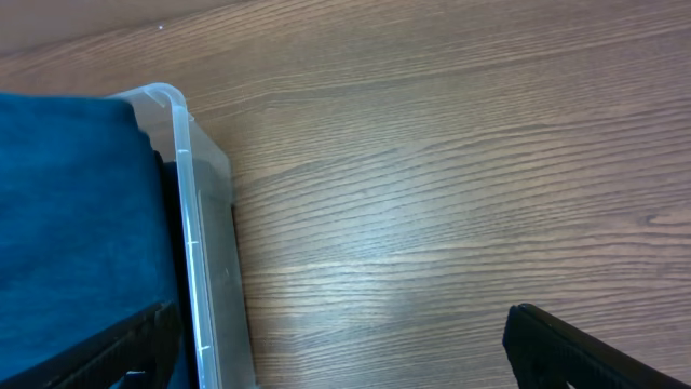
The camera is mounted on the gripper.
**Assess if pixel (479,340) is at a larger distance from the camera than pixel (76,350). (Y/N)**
Y

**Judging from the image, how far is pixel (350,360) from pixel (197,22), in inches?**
19.4 in

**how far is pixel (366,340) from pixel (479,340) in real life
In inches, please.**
4.6 in

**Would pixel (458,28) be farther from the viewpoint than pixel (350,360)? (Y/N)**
Y

